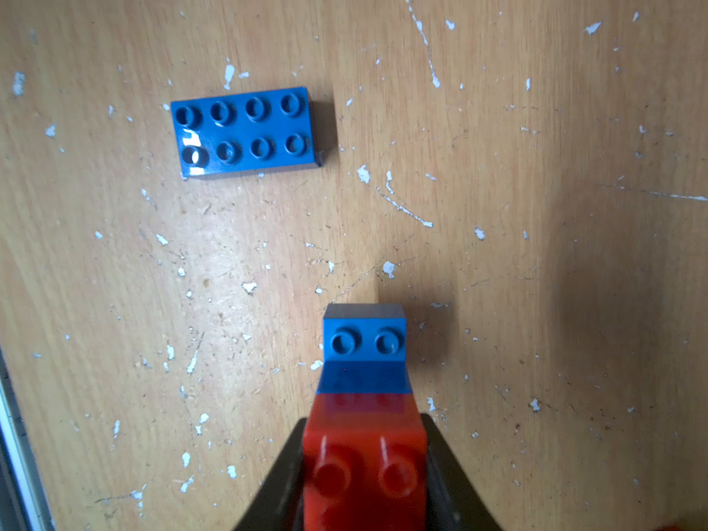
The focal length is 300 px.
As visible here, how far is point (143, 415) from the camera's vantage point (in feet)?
0.60

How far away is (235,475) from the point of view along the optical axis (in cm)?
18.9

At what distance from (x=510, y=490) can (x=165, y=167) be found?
0.881ft

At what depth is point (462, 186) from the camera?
156 mm

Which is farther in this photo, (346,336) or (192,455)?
(192,455)

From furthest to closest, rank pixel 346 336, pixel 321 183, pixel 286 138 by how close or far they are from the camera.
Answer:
pixel 321 183 > pixel 286 138 > pixel 346 336

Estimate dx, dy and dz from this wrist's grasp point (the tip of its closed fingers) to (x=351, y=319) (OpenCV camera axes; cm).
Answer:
(-0.2, -3.2, 1.4)

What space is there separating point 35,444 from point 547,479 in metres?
0.32

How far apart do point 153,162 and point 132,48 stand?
0.168 ft

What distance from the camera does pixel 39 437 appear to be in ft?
0.61

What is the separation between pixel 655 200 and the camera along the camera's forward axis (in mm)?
155

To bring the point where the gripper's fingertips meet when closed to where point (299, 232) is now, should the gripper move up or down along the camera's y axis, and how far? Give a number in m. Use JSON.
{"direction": "up", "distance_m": 0.067}

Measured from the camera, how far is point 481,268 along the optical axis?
163mm

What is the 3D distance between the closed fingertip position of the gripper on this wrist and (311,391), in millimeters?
88

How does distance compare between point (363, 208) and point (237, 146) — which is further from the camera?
point (363, 208)

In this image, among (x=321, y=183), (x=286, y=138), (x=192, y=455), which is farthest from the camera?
(x=192, y=455)

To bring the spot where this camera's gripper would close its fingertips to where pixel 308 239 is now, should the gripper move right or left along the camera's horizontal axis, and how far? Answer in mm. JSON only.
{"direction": "left", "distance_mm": 26}

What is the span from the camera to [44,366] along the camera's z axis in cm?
17.8

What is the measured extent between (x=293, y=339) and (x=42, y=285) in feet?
0.47

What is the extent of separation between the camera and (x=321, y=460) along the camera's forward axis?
7.5cm

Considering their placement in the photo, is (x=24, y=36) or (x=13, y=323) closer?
(x=24, y=36)

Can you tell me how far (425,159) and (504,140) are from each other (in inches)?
1.59

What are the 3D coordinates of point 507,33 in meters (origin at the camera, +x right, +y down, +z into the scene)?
(0.074, -0.105, 0.143)

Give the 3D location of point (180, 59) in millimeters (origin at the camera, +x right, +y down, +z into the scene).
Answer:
(-87, -96, 148)

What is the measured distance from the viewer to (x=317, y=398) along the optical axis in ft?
0.29

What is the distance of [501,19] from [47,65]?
0.23m

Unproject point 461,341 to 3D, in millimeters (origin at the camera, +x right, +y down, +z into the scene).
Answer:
(61, 40, 170)
